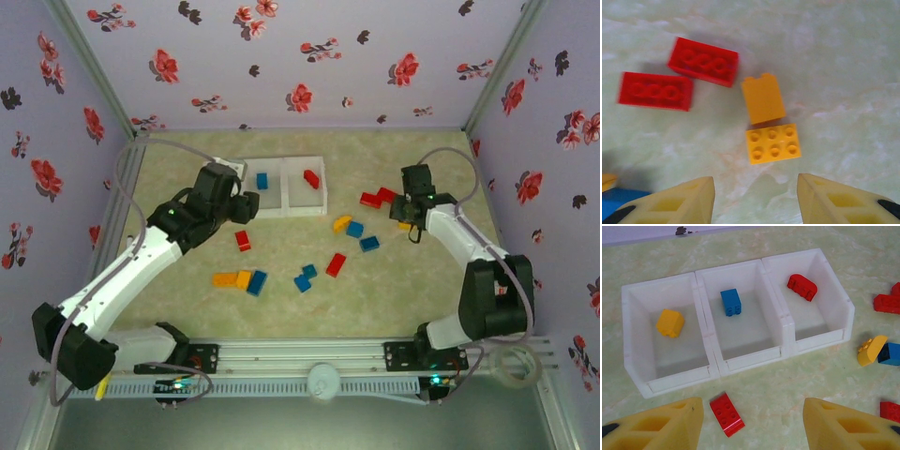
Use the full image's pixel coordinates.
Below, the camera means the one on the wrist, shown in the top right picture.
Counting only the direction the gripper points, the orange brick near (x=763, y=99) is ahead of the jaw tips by 8 cm.
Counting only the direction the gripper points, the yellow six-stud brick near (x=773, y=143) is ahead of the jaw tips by 7 cm.
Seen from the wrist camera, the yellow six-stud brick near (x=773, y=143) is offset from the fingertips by 2 cm to the right.
